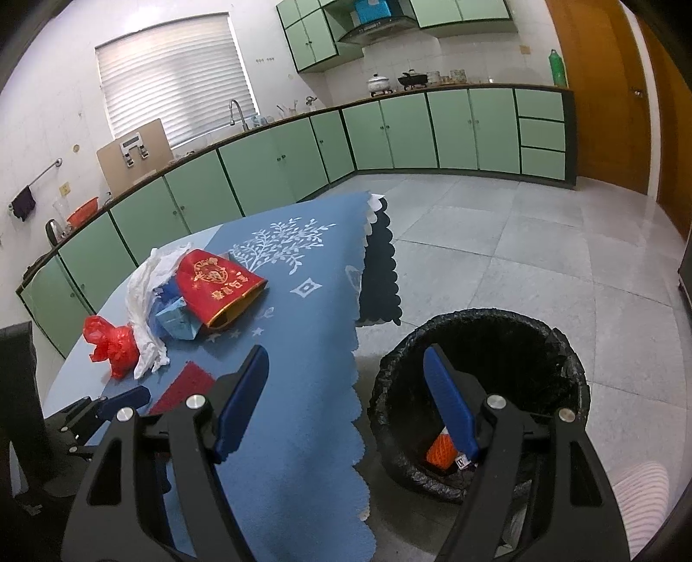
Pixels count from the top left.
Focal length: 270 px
1. Guess how far the spot at 351,66 is from the lens.
A: 1.280 meters B: 0.733 meters C: 3.911 meters D: 2.238 meters
D
2. Which is closer: the spot at 501,226, the spot at 155,358?
A: the spot at 501,226 B: the spot at 155,358
B
3. how much further is the spot at 317,144 than the spot at 246,206 from the cam
A: 0.714 meters B: 0.326 meters
B
4. Estimate the distance from the camera to the spot at 255,372.
A: 0.014 meters B: 0.096 meters C: 0.051 meters D: 0.027 meters
B
